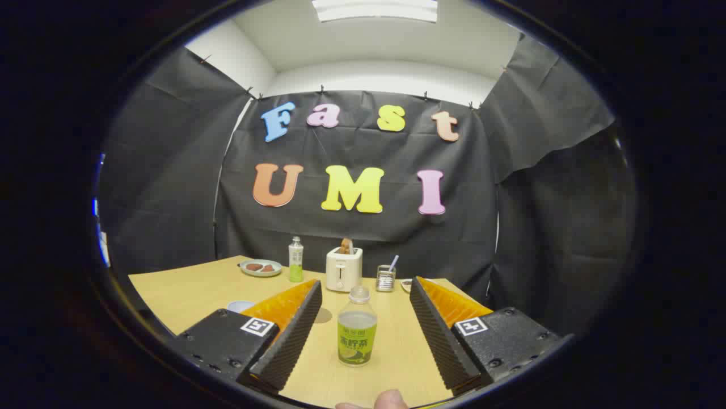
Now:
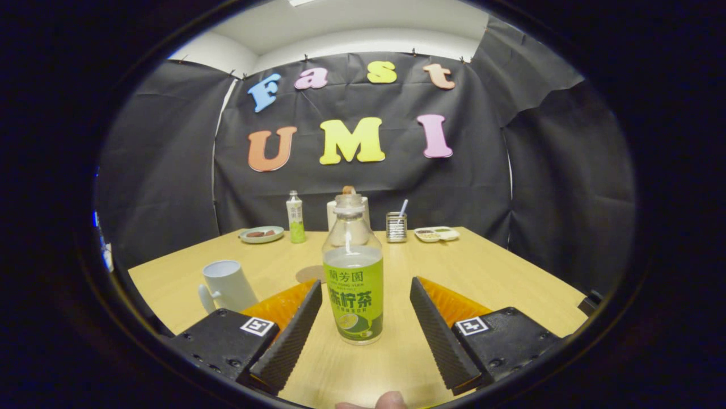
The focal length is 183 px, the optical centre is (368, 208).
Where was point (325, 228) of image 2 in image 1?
[322, 270]
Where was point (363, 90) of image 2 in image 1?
[371, 137]
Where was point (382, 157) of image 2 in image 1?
[380, 209]
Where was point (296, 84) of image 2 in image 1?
[308, 119]
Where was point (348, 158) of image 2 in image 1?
[348, 206]
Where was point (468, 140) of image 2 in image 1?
[462, 196]
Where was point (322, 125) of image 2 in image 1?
[328, 169]
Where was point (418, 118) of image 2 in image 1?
[419, 173]
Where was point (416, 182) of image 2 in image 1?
[407, 236]
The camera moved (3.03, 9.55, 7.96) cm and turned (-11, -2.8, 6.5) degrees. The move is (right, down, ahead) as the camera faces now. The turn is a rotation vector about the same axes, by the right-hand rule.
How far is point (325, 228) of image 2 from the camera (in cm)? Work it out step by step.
Same point in image 1: (322, 270)
Lens distortion: too large to triangulate
Estimated depth ≈ 86.4 cm
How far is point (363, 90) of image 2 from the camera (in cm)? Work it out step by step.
Same point in image 1: (371, 137)
Lens distortion: too large to triangulate
Estimated depth ≈ 80.9 cm
